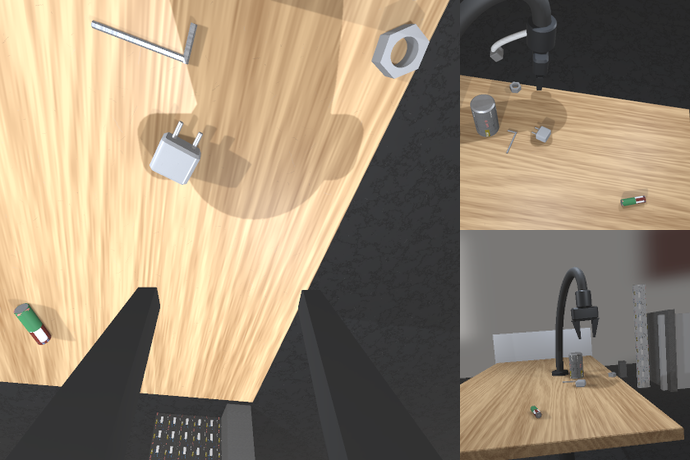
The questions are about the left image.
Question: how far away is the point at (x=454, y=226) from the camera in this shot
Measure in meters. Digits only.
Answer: 1.265

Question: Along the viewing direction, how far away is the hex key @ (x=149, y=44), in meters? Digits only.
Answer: 0.235

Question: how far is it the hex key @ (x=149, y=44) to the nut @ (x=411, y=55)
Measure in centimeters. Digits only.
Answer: 20.8

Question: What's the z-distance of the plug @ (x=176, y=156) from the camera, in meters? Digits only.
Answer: 0.265

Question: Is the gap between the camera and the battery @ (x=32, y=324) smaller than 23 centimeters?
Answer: no

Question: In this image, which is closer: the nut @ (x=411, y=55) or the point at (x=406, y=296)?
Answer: nut @ (x=411, y=55)

